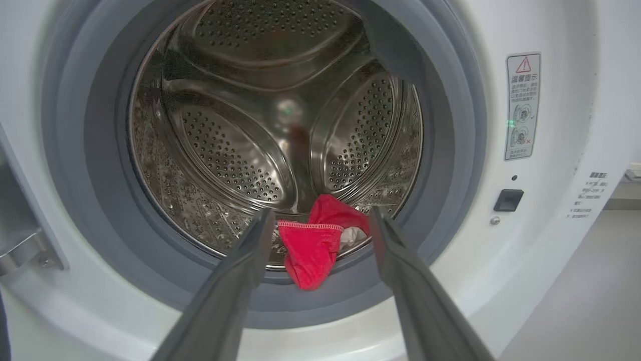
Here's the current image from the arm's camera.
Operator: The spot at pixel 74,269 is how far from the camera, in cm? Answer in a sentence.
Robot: The distance from the camera to the spot at pixel 74,269 is 19.2 cm.
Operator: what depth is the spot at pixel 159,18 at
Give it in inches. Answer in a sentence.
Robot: In this image, the depth of the spot at pixel 159,18 is roughly 5.6 in.
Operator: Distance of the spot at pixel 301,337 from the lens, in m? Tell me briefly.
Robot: The spot at pixel 301,337 sits 0.265 m from the camera.
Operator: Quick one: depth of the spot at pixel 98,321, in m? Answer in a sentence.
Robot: Along the camera's viewing axis, the spot at pixel 98,321 is 0.218 m out.
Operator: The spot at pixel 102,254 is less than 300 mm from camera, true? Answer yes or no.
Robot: Yes.
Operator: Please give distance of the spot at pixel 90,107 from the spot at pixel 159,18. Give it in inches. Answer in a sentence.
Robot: The direct distance between the spot at pixel 90,107 and the spot at pixel 159,18 works out to 2.8 in.
